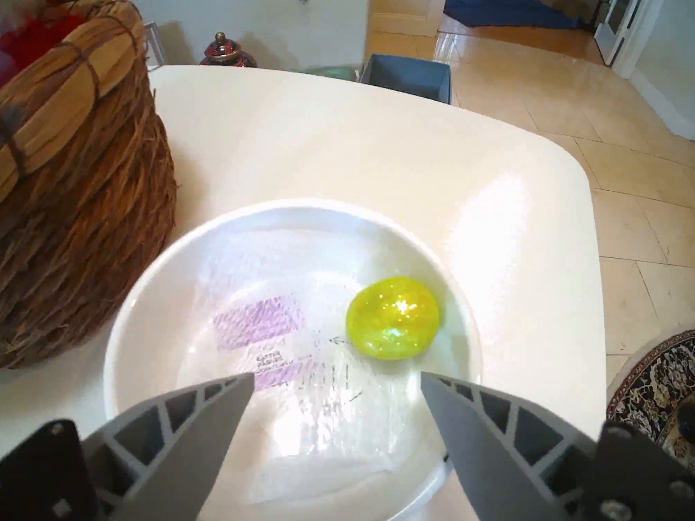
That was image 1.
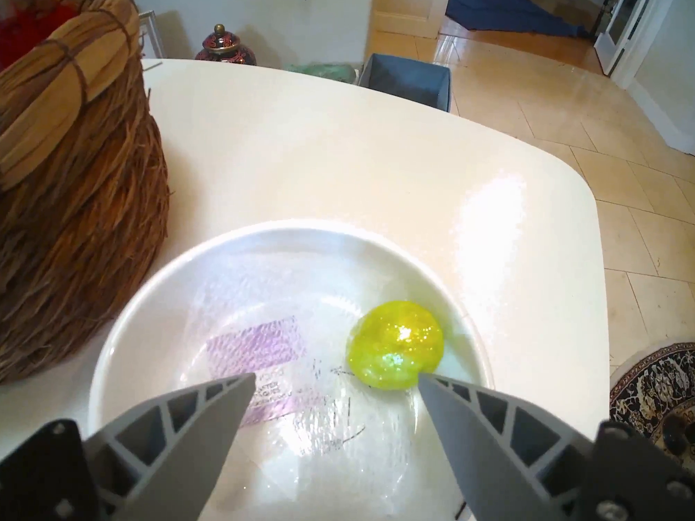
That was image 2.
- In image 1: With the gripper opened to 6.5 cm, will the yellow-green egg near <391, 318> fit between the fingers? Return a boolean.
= True
